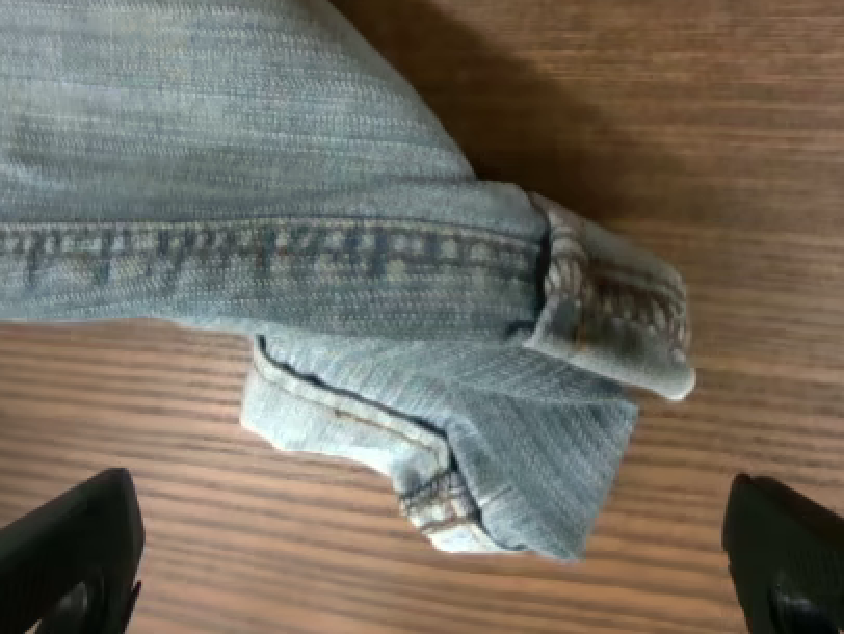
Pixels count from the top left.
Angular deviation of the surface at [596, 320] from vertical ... 41 deg
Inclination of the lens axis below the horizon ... 56 deg
